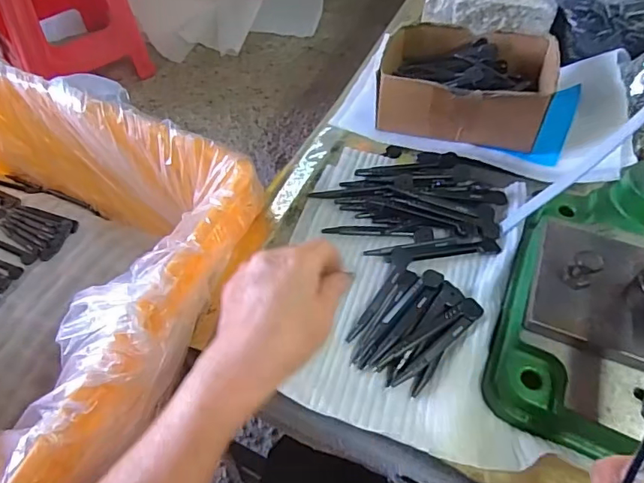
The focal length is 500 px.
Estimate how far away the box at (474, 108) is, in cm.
53.3
